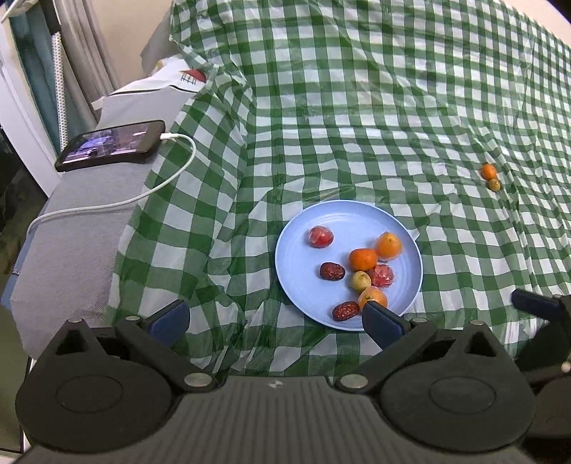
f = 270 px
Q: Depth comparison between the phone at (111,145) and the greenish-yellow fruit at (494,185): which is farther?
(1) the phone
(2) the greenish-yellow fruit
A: (2)
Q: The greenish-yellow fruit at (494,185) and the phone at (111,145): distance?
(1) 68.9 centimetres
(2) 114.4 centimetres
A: (1)
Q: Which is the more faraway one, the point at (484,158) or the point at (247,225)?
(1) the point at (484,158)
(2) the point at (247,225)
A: (1)
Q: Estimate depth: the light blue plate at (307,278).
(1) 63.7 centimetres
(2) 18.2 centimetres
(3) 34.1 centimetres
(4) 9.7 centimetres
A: (3)
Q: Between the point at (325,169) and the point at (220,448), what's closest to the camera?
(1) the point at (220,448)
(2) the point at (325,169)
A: (1)
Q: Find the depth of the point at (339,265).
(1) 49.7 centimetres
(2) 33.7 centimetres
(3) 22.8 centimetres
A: (2)
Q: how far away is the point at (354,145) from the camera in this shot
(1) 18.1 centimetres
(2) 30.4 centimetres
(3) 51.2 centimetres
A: (3)
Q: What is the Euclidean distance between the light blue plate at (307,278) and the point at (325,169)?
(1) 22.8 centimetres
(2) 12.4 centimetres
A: (1)
